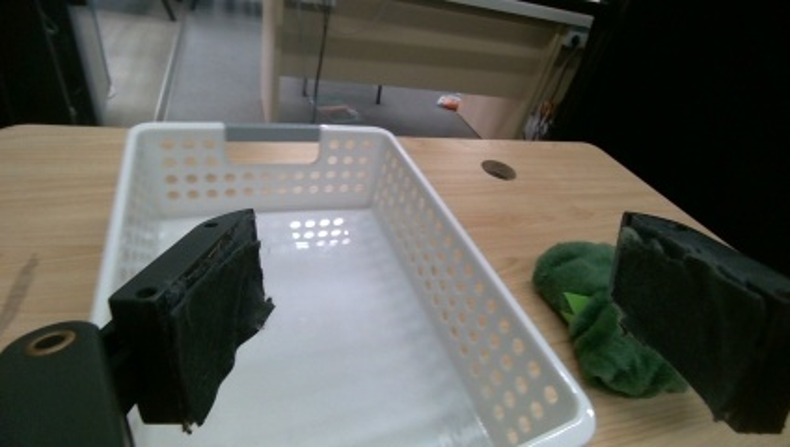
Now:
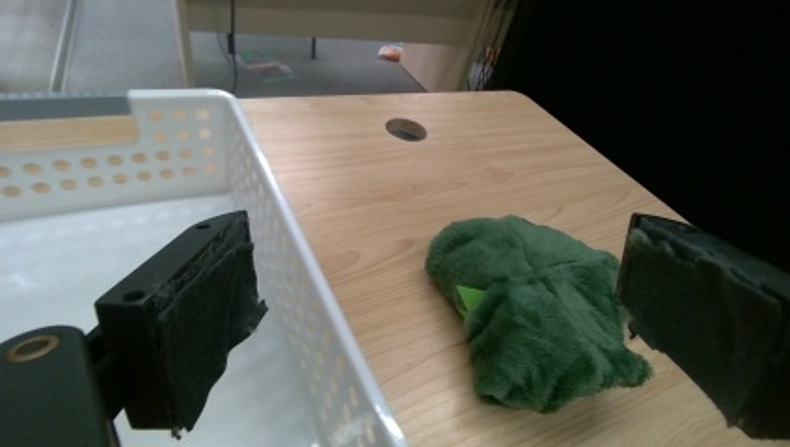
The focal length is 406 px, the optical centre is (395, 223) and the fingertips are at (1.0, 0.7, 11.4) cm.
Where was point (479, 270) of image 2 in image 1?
[584, 281]
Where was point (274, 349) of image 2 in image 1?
[430, 342]
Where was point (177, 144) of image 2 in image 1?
[342, 167]
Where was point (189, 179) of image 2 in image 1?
[339, 195]
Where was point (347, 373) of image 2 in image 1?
[528, 351]
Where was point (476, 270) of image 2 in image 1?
[581, 281]
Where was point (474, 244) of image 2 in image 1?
[578, 261]
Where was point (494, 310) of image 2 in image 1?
[599, 311]
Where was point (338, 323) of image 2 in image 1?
[518, 312]
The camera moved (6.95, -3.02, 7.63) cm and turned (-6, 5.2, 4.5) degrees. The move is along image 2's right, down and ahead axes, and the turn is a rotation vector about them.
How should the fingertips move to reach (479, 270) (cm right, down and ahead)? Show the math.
Match in image 1: (584, 281)
Lens distortion: small
With the camera's turn undone = (584, 281) rotated by (6, -5.2, -4.5) degrees = (542, 224)
Shift in x = 542 − 479 = 63 px
Pixels from centre = 542 − 395 = 147 px
Depth = (focal length × move right − pixels from centre × move ahead) / shift = (406 × 6.95 − 147 × 7.63) / 63 = (2821.7 − 1121.61) / 63 = 1700.09 / 63 = 27.0 cm
Right of the camera = (x − centre x) × depth / focal length = (479 − 395) × 27.0 / 406 = 5.6 cm
Down from the camera = (y − centre y) × depth / focal length = (270 − 223) × 27.0 / 406 = 3.1 cm
From the fingertips = (right, down, depth) − fingertips = (5.6, 3.1, 27.0) − (1.0, 0.7, 11.4) = (4.6, 2.4, 15.6) cm
Between the fingers? no
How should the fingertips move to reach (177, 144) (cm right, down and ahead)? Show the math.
Match in image 1: (342, 167)
Lens distortion: small
With the camera's turn undone = (342, 167) rotated by (6, -5.2, -4.5) degrees = (296, 128)
Shift in x = 296 − 177 = 119 px
Pixels from centre = 296 − 395 = -99 px
Depth = (focal length × move right − pixels from centre × move ahead) / shift = (406 × 6.95 − (-99) × 7.63) / 119 = (2821.7 − (-755.37)) / 119 = 3577.07 / 119 = 30.1 cm
Right of the camera ≈ -16.3 cm
Down from the camera ≈ -6.0 cm
From the fingertips = (right, down, depth) − fingertips = (-16.3, -6.0, 30.1) − (1.0, 0.7, 11.4) = (-17.3, -6.7, 18.7) cm
Between the fingers? no
